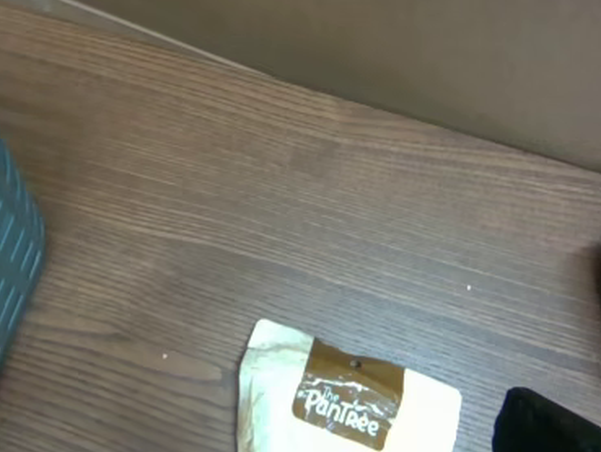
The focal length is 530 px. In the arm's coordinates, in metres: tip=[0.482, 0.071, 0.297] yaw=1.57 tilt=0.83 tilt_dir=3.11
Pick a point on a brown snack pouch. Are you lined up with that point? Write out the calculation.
Brown snack pouch: pixel (349, 420)
Going straight down, the gripper lands at: (219, 429)
Gap right in the picture ≈ 0.088 m
Gap up in the picture ≈ 0.007 m
Picture right, in the arm's axes = (cos(yaw), sin(yaw)) = (cos(1.57), sin(1.57)) = (0.001, 1.000)
Picture up, in the arm's axes = (-sin(yaw), cos(yaw)) = (-1.000, 0.001)
Move = gap right × picture right + gap up × picture up = 0.088 × (0.001, 1.000) + 0.007 × (-1.000, 0.001) = (-0.007, 0.088) m
Target = tip + move = (0.482, 0.071) + (-0.007, 0.088) = (0.475, 0.159) m
Distance to move = √((-0.007)² + 0.088²) = 0.088 m
Lined up (within 0.02 m)? 0.088 ≥ 0.02, so no
